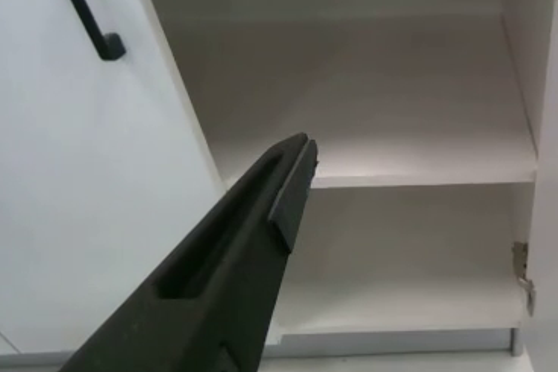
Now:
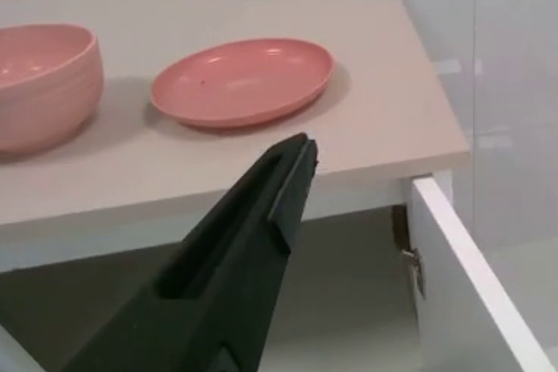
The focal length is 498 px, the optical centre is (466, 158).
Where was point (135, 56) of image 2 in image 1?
out of view
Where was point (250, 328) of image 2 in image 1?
on the gripper
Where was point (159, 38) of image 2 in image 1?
out of view
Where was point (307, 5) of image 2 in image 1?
out of view
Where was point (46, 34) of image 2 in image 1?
out of view
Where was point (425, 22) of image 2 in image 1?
out of view
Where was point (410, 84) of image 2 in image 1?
out of view
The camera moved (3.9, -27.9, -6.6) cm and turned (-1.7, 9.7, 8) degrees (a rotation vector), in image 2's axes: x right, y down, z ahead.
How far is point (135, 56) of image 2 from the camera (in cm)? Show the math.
In image 1: out of view, so can't triangulate
Depth by eye ≈ 53.3 cm
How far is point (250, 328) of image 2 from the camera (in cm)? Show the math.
In image 1: it moves with the camera, so can't triangulate
Depth by eye ≈ 8.7 cm
